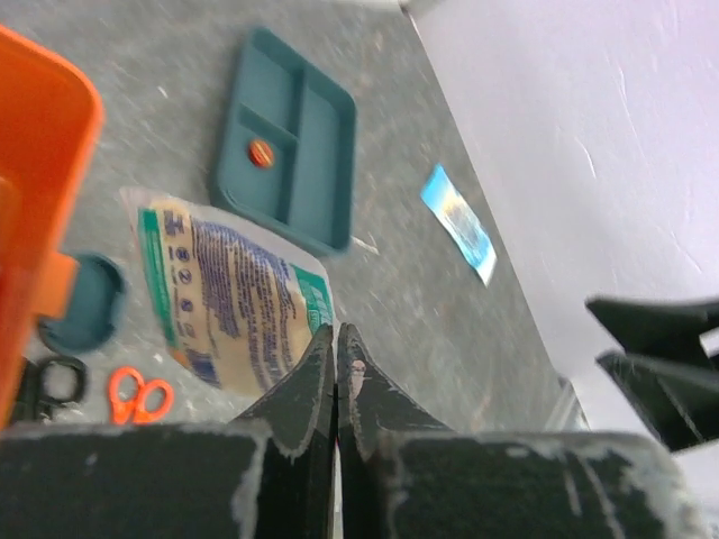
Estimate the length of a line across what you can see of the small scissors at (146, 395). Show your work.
Actual span ≈ 4.3 cm
Endpoints: (109, 395), (173, 395)
Span in the image = 173 - 109 = 64 px
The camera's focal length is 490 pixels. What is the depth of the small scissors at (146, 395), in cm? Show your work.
Distance from the camera = focal length × actual span / span in the image = 490 × 4.3 / 64 = 32.9 cm
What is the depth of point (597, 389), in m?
0.87
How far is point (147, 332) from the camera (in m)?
0.35
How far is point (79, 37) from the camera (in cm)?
37.4
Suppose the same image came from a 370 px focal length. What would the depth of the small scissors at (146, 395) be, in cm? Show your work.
Distance from the camera = focal length × actual span / span in the image = 370 × 4.3 / 64 = 24.9 cm
